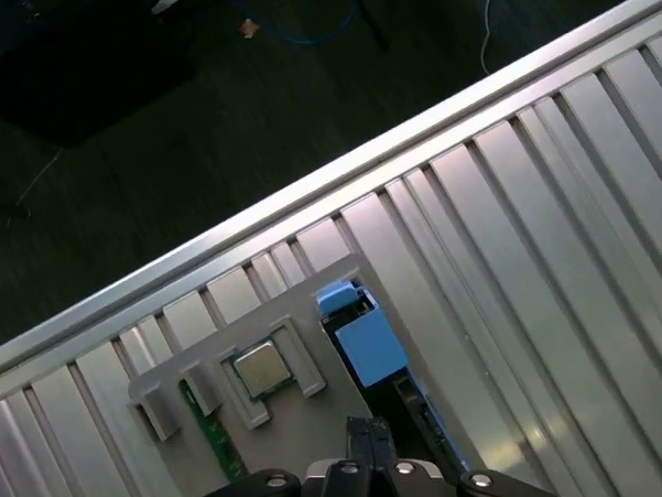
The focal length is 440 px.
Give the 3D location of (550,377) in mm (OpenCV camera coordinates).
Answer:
(167, 98, 325)

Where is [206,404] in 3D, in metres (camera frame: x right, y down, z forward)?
(-0.087, 0.110, 0.306)

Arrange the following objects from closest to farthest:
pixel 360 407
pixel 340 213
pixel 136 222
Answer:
pixel 360 407
pixel 340 213
pixel 136 222

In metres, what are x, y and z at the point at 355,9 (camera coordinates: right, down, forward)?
(0.066, -0.651, 1.180)

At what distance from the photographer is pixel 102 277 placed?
114.7 cm

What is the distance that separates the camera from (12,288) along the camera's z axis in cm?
115.9

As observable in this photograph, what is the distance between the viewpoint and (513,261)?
0.331m

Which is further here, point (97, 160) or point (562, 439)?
point (97, 160)

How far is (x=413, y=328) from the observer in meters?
0.330

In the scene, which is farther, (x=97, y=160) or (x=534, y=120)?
(x=97, y=160)

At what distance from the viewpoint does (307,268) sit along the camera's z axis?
34.1 centimetres

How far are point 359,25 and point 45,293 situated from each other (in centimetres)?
110.1

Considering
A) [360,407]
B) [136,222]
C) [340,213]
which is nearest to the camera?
[360,407]

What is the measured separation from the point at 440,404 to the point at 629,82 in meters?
0.292

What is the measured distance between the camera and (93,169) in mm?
1173

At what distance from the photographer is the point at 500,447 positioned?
12.64 inches

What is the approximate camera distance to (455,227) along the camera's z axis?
33.6 centimetres

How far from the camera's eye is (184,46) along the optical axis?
1.192m

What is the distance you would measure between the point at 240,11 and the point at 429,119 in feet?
3.496

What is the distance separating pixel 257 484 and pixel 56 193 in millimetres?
1304

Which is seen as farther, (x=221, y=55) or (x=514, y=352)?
(x=221, y=55)

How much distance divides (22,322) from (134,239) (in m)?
0.369

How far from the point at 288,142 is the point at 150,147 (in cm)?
37.1
